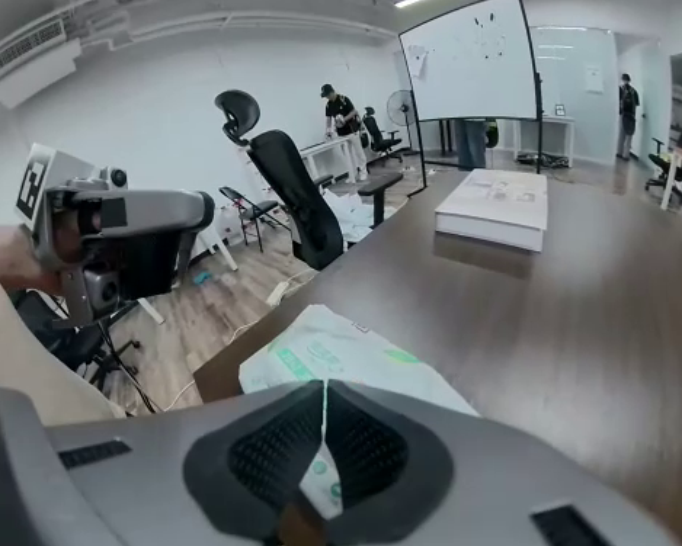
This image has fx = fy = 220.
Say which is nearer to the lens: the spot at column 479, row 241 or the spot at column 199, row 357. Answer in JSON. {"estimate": "spot at column 479, row 241"}
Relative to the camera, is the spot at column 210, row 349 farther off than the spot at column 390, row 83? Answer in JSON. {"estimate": false}
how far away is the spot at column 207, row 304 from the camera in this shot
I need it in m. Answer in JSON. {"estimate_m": 1.8}
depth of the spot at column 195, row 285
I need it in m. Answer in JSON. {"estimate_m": 2.1}
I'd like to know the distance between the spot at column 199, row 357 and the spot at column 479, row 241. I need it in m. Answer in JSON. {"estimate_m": 1.6}
